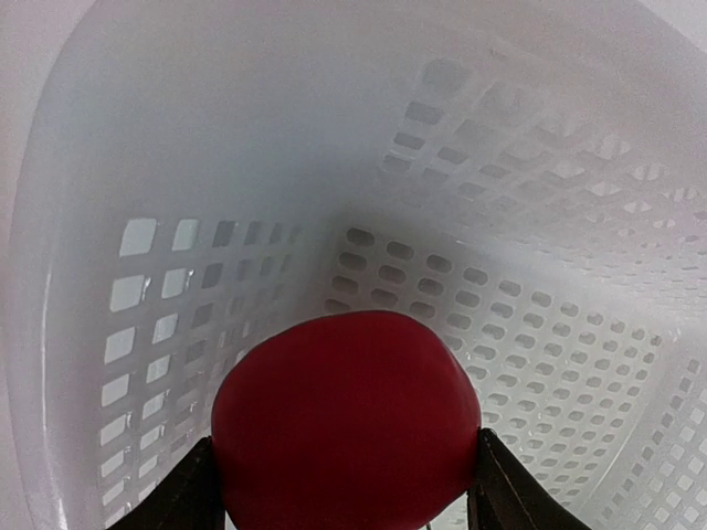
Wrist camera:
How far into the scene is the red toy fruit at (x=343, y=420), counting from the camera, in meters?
It's about 0.081 meters away.
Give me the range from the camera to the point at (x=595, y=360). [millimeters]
I'd say 149 millimeters.
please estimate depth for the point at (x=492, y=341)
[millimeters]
It's about 149 millimeters away.
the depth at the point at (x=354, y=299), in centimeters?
About 14.8 centimeters.
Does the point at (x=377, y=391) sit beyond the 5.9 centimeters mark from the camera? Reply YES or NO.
YES
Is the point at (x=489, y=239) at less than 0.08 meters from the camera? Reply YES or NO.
NO
